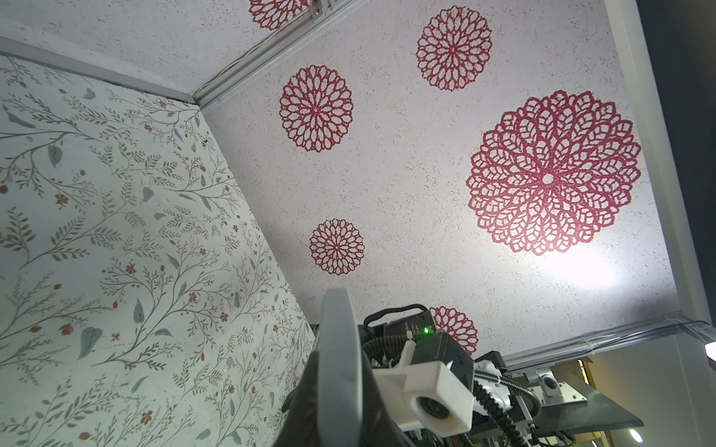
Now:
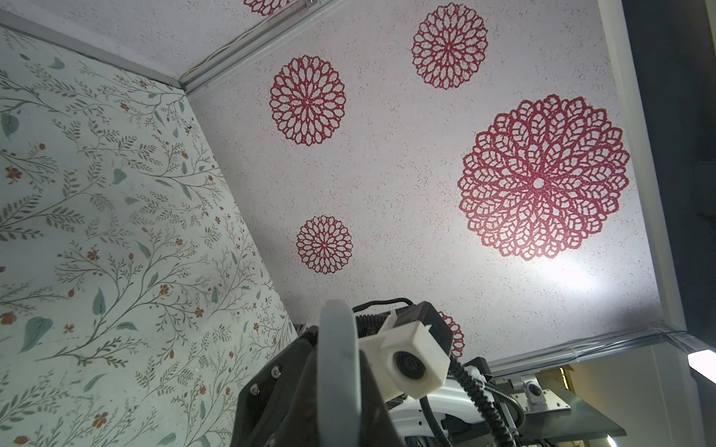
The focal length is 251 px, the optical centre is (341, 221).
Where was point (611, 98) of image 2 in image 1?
[619, 91]
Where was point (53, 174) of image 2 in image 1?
[93, 197]
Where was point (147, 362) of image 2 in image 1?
[182, 364]
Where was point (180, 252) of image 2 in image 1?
[204, 261]
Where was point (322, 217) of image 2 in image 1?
[334, 220]
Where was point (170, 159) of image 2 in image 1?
[190, 173]
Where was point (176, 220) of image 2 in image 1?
[199, 231]
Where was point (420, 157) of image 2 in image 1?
[428, 158]
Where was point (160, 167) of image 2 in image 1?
[182, 182]
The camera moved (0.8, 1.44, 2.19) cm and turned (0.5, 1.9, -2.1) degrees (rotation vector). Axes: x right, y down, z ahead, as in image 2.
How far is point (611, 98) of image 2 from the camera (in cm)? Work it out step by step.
Match in image 1: (619, 91)
Lens distortion: small, but non-square pixels can throw off triangulation
Estimated depth: about 57.7 cm
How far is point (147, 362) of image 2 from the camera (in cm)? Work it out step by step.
Match in image 1: (182, 364)
Lens distortion: small, but non-square pixels can throw off triangulation
Estimated depth: about 34.1 cm
